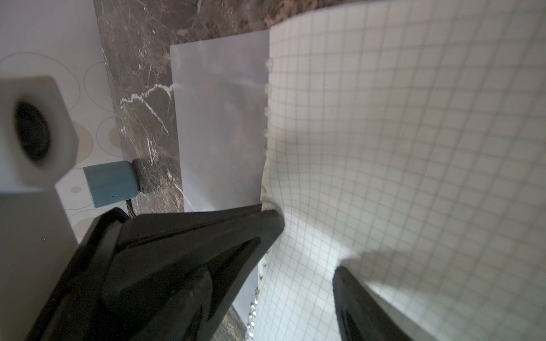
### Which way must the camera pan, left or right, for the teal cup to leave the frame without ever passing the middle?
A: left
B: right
B: right

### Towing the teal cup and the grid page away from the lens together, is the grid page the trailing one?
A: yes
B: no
A: yes

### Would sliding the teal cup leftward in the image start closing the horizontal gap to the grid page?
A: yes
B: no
B: no

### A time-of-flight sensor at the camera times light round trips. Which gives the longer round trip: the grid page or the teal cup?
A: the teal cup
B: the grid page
A: the teal cup

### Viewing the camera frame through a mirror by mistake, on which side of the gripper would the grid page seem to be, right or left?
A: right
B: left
B: left

